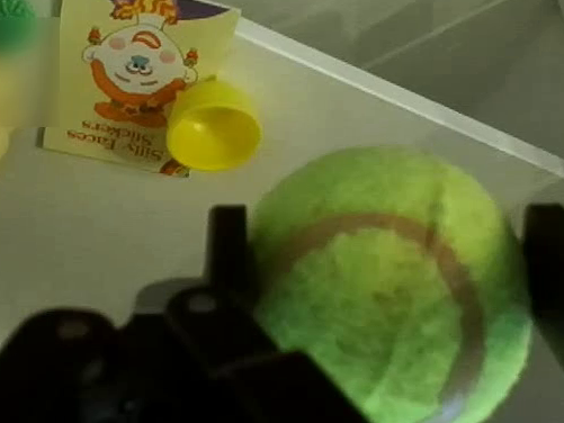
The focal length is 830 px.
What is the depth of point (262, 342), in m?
0.113
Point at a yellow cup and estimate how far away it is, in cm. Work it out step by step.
Pixel: (213, 135)
Opposite edges: (169, 124), (260, 124)
Size in pixels = 260 - 169 = 91 px
Physical size ≈ 5.5 cm
Distance = focal length · physical size / size in pixels = 830 · 5.5 / 91 = 50.2 cm
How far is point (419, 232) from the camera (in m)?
0.149
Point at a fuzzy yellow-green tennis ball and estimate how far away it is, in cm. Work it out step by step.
Pixel: (383, 240)
Opposite edges: (280, 182), (516, 379)
Size in pixels = √((516 - 280)² + (379 - 182)²) = 307 px
Physical size ≈ 5.7 cm
Distance = focal length · physical size / size in pixels = 830 · 5.7 / 307 = 15.4 cm
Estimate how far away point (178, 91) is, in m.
0.524
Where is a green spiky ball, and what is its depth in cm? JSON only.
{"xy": [2, 15], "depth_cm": 46.4}
